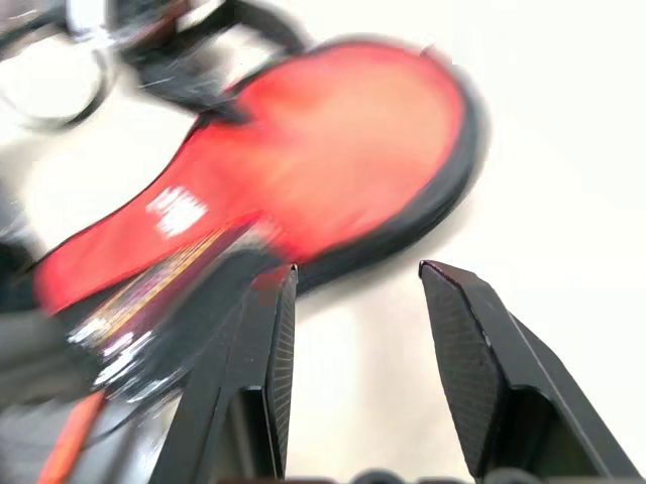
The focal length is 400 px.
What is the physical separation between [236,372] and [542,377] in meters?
0.047

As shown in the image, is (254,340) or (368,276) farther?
(368,276)

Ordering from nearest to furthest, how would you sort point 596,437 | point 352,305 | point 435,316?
point 596,437 < point 435,316 < point 352,305

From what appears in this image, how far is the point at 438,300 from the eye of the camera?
0.296 ft

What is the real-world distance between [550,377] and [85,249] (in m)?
0.272

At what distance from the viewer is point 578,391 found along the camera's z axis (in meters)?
0.060

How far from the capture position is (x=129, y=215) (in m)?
0.265

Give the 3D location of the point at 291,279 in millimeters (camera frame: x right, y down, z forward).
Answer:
(-6, 8, 88)

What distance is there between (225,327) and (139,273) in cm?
19.2

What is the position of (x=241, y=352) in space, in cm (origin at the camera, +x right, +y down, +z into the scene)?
(-1.3, 1.8, 6.5)

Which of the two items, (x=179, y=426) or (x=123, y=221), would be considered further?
(x=123, y=221)

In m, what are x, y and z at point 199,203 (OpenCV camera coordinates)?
(-0.079, -0.026, 0.261)

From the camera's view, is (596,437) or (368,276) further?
(368,276)

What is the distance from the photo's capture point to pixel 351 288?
0.219 metres

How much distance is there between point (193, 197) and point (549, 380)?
0.242 m

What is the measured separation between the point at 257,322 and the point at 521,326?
0.046 metres

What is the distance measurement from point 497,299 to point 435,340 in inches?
0.87

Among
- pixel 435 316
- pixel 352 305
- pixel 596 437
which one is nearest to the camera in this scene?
pixel 596 437

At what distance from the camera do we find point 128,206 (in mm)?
270

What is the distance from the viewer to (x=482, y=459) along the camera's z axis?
6.8cm

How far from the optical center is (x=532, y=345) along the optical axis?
0.216ft

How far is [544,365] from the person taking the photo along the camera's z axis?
0.063m

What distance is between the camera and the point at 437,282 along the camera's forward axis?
0.295 feet
